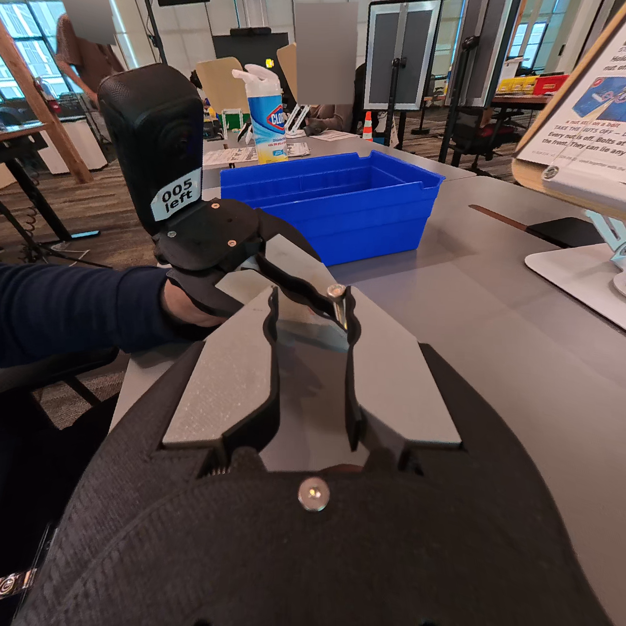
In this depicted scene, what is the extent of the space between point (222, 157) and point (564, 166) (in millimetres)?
1122

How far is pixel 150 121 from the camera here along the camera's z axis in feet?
0.397

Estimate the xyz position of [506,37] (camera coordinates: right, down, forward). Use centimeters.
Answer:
(51.6, -73.4, 70.1)

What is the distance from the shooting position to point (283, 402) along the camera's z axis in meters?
0.224

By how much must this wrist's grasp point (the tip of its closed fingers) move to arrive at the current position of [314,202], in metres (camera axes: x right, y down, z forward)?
(0.003, -0.114, 0.150)

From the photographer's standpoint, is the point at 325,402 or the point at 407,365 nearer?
the point at 407,365

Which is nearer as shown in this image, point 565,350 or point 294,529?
point 294,529

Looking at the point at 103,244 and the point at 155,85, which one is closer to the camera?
the point at 155,85

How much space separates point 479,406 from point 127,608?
0.265 feet

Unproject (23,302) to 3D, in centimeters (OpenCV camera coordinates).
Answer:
(-30.5, -1.2, 27.7)

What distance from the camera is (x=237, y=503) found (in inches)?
1.90

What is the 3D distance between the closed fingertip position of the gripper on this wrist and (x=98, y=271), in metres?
0.268

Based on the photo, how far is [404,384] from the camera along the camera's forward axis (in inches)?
3.07

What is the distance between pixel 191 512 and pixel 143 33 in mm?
7604

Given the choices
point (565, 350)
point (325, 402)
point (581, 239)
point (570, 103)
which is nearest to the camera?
point (325, 402)

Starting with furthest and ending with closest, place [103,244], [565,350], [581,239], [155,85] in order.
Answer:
[103,244]
[581,239]
[565,350]
[155,85]

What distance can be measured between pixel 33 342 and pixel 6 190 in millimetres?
5643

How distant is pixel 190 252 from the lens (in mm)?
175

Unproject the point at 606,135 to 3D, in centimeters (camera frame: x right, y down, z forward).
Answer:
(26.8, -16.2, 24.0)

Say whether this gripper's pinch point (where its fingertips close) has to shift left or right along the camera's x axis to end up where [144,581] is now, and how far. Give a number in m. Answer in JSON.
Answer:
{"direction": "left", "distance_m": 0.025}

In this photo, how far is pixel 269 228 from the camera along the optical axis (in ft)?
0.649

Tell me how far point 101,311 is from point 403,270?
0.357 meters

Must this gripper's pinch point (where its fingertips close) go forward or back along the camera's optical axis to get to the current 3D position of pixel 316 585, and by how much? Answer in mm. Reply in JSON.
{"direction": "back", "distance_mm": 114}

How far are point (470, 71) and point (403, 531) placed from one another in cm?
122.1

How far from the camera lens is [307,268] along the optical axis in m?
0.182

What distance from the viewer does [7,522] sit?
227 millimetres

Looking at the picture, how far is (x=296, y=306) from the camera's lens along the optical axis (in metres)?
0.165
